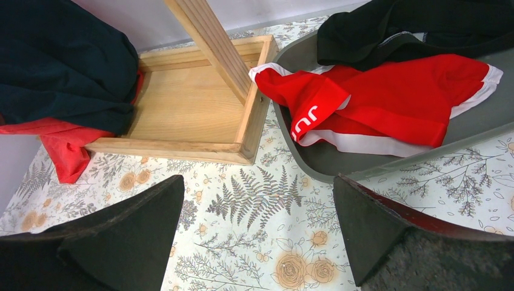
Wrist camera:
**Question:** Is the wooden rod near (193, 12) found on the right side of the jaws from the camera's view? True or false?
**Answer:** False

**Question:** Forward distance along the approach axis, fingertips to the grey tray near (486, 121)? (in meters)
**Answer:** Roughly 0.155 metres

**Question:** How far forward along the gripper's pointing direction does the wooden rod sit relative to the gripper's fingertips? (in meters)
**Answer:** Roughly 0.235 metres

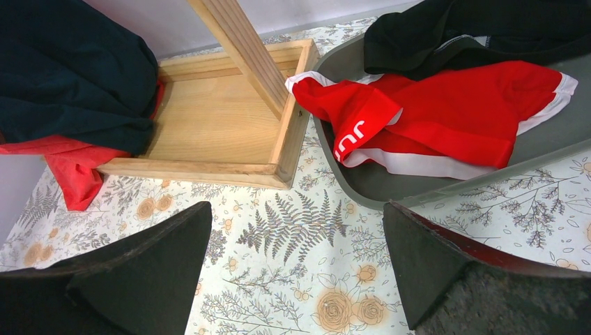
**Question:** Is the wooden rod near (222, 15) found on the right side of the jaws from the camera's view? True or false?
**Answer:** False

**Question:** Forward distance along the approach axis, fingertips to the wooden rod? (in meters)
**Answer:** Roughly 0.235 metres

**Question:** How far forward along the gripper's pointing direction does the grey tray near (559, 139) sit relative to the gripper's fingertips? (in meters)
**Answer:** Roughly 0.156 metres

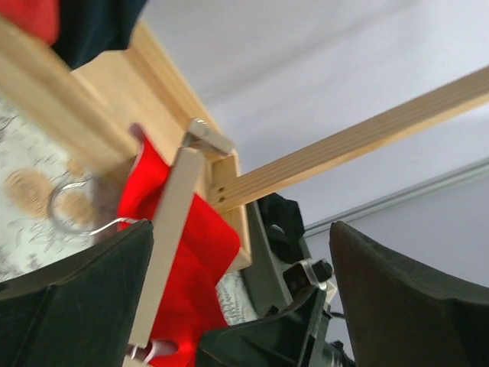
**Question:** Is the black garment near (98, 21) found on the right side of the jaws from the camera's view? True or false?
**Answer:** False

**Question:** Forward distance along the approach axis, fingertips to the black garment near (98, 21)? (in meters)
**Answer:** Roughly 0.167 metres

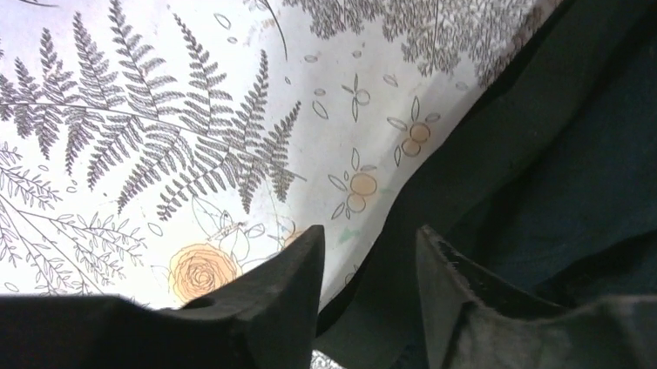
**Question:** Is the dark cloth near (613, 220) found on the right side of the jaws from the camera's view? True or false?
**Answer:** True

